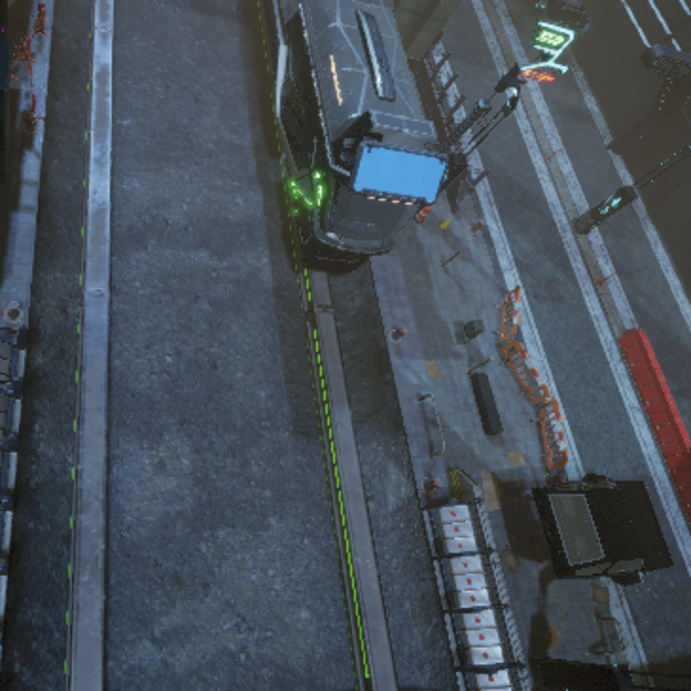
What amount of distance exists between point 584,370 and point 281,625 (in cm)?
1316

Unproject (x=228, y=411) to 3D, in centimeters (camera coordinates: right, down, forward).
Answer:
(-327, 175, 1636)

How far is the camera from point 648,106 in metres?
28.1

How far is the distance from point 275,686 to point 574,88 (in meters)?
28.3

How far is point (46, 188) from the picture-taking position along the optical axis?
50.8 ft

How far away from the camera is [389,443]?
17.7 metres

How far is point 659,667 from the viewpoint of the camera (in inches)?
725

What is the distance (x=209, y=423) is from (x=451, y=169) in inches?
432

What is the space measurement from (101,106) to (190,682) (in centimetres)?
1575

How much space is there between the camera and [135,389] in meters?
15.4

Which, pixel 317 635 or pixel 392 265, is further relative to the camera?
pixel 392 265

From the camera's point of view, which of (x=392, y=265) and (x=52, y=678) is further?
(x=392, y=265)

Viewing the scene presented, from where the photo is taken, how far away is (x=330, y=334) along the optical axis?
1806 cm

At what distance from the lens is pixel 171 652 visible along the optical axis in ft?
44.6

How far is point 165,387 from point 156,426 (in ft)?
3.63

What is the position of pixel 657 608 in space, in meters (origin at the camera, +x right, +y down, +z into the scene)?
(8.57, 7.28, 19.21)

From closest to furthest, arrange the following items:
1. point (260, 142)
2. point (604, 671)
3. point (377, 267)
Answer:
point (604, 671)
point (377, 267)
point (260, 142)

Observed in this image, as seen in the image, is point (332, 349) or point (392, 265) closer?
point (332, 349)

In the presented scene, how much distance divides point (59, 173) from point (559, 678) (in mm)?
18278

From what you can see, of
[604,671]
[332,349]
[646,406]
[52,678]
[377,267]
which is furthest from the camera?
[646,406]

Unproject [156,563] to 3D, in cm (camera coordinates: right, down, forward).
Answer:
(-449, 503, 1410)

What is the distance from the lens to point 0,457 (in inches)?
474

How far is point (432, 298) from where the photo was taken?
2006cm
